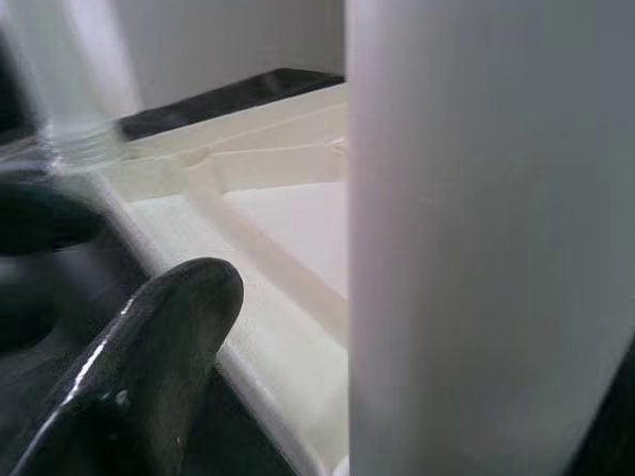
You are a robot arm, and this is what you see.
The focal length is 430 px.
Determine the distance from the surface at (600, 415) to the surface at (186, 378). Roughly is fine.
Estimated: 6cm.
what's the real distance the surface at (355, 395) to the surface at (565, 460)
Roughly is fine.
Approximately 3cm.
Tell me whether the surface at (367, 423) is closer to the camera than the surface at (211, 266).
yes
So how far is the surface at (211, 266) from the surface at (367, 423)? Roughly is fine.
About 4cm apart.
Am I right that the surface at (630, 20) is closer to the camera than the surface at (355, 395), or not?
yes
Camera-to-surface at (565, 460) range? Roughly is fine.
Approximately 6cm.
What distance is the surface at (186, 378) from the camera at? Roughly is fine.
About 7cm.
